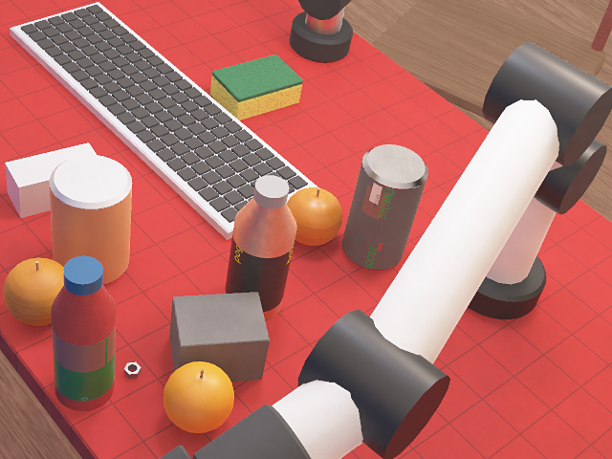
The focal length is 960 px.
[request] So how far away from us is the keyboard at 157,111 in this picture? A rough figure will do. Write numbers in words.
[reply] one hundred eleven centimetres
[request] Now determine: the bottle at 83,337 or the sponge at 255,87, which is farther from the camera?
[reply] the sponge
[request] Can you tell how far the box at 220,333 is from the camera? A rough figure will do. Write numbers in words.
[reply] eighty-four centimetres
